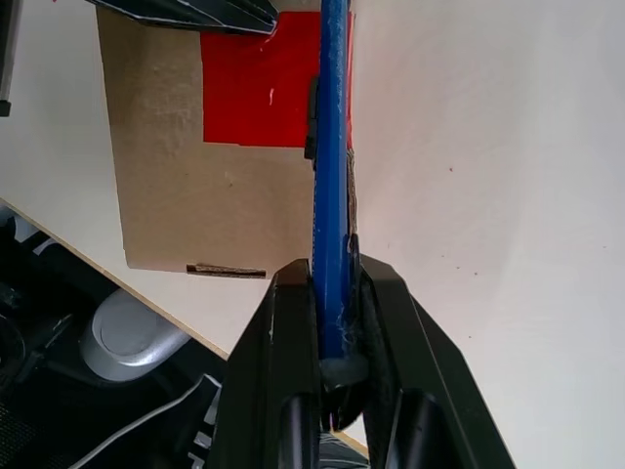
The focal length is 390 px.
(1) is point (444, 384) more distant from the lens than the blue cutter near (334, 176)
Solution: no
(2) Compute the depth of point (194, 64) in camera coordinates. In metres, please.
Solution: ~0.133 m
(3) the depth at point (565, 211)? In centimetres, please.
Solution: ~19.3 cm
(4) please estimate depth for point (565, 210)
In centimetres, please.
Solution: ~19.3 cm
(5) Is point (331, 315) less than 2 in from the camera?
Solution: no
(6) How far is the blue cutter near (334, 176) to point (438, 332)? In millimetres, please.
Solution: ~38 mm
